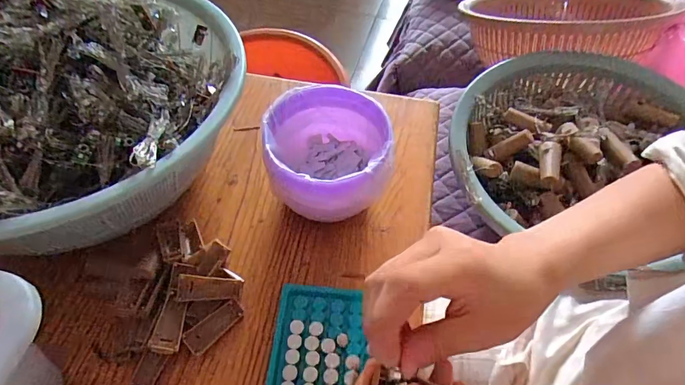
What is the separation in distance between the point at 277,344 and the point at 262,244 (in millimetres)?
94

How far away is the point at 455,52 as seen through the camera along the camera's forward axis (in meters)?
0.720

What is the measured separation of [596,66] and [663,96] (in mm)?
79

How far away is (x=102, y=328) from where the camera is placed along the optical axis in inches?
12.94

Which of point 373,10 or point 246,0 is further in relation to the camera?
point 373,10

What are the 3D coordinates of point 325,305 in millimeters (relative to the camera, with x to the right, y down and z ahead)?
(-14, 95, 348)

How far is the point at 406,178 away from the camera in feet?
1.410

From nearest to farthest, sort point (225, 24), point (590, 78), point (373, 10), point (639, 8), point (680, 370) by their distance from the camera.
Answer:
point (680, 370) < point (225, 24) < point (590, 78) < point (639, 8) < point (373, 10)

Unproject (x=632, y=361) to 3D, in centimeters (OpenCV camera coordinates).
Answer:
(18.2, 10.6, 26.0)

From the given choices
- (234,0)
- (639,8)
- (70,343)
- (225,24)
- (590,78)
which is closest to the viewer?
(70,343)

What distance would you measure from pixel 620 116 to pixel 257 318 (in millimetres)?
464

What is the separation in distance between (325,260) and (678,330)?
25.3cm

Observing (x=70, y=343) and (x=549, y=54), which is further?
(x=549, y=54)

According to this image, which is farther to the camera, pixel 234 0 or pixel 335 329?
pixel 234 0

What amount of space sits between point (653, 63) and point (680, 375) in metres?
0.415

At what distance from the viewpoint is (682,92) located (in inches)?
18.52

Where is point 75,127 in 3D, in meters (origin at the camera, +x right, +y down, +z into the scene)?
(-0.184, -0.045, 0.286)

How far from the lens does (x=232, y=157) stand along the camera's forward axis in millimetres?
439

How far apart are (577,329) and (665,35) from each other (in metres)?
0.397

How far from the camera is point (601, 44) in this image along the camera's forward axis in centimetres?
49.6

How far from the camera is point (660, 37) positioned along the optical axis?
1.660 ft

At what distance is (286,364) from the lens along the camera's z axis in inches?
12.53

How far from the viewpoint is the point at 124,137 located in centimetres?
30.0
